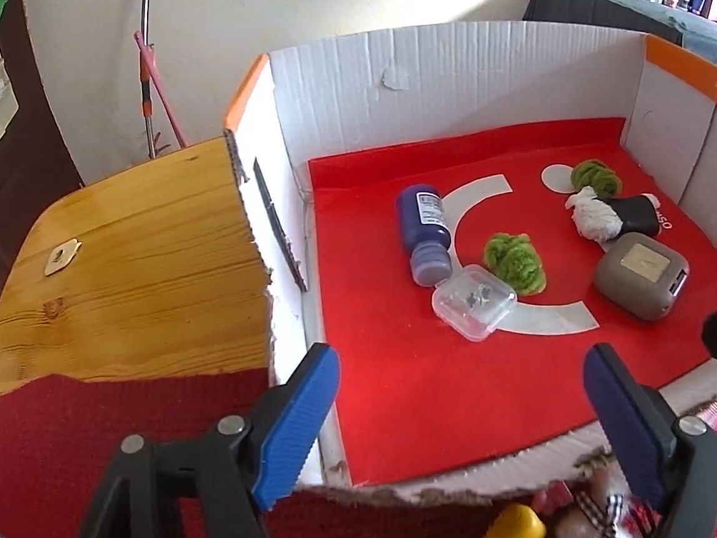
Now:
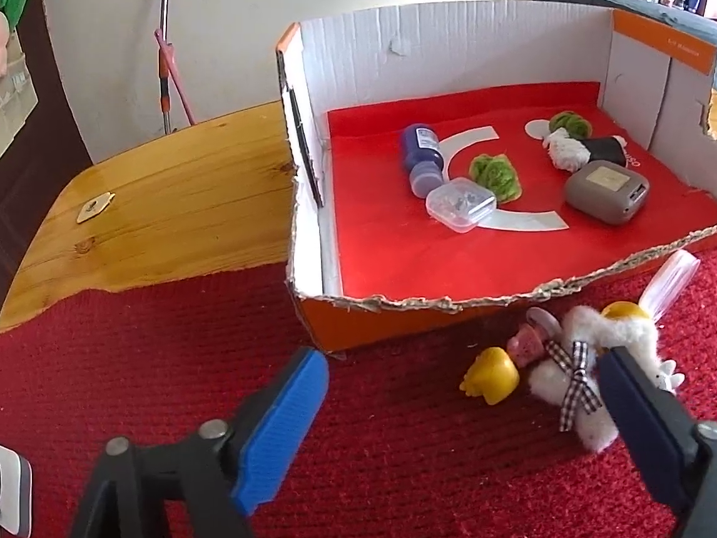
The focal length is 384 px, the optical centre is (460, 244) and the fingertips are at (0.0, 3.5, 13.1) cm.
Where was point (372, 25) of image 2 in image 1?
[360, 54]
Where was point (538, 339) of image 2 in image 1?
[567, 490]
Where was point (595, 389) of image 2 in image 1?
out of view
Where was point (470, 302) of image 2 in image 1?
[497, 492]
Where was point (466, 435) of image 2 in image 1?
out of view
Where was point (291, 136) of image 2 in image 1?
[260, 229]
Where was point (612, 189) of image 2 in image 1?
[651, 279]
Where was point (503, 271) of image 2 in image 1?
[529, 394]
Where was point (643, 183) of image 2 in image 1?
[683, 267]
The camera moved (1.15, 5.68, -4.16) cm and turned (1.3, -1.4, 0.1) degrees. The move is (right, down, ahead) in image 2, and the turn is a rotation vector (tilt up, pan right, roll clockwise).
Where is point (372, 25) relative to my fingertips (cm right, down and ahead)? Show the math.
In image 1: (360, 54)
Lens distortion: too large to triangulate
Depth by eye: about 25.1 cm
Right of the camera: about -6.6 cm
Down from the camera: about -16.6 cm
Offset = (right, down, depth) - fingertips = (-6.6, -16.6, 25.1) - (0.0, 3.5, 13.1) = (-6.6, -20.1, 12.0) cm
Between the fingers? no
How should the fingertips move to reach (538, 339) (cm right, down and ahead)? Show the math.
In image 1: (567, 490)
Lens distortion: too large to triangulate
Depth by eye: about 15.9 cm
Right of the camera: about 3.3 cm
Down from the camera: about 4.1 cm
Offset = (right, down, depth) - fingertips = (3.3, 4.1, 15.9) - (0.0, 3.5, 13.1) = (3.3, 0.6, 2.8) cm
Between the fingers? no
